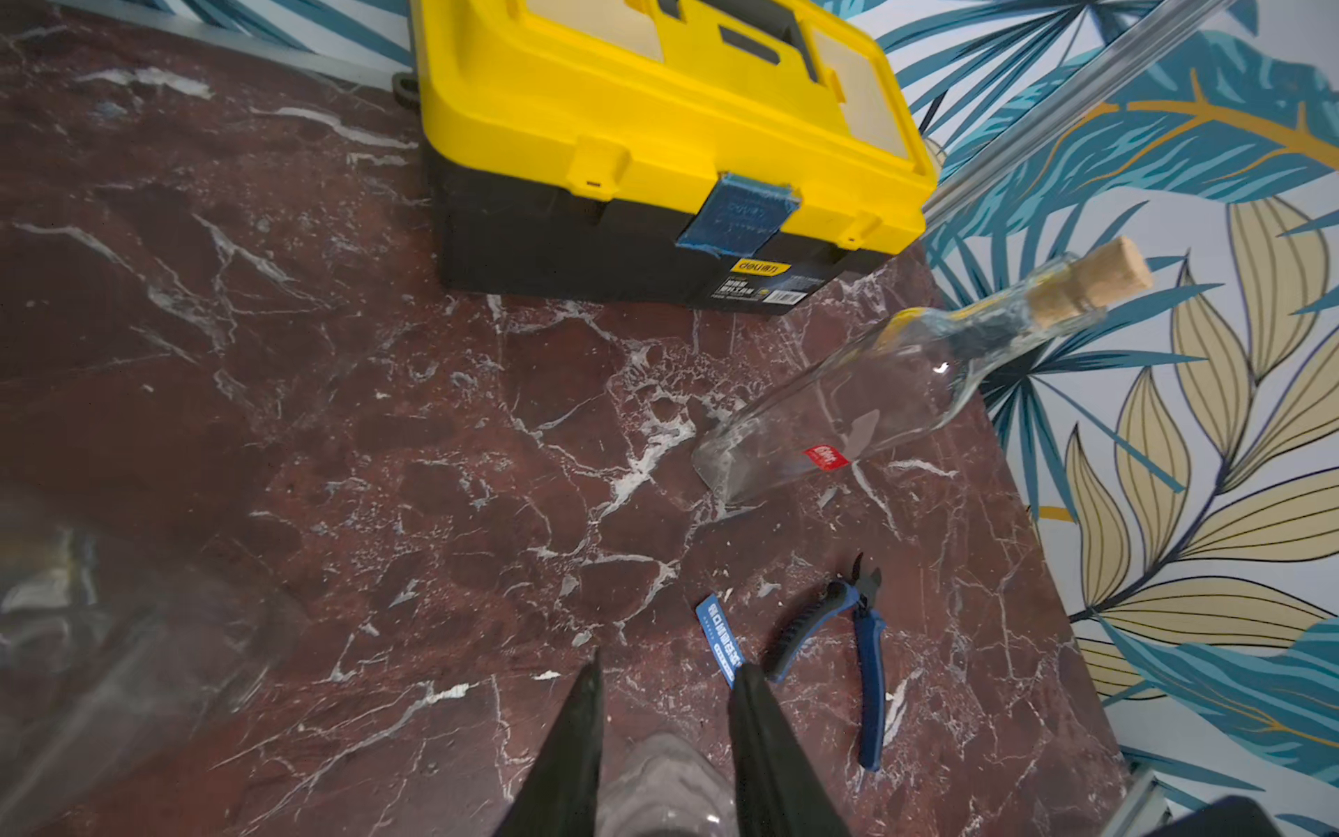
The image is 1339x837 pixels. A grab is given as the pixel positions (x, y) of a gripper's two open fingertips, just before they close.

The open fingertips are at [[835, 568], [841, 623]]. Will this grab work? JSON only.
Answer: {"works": true}

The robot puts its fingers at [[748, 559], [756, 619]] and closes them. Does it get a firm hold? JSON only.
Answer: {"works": false, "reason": "misses"}

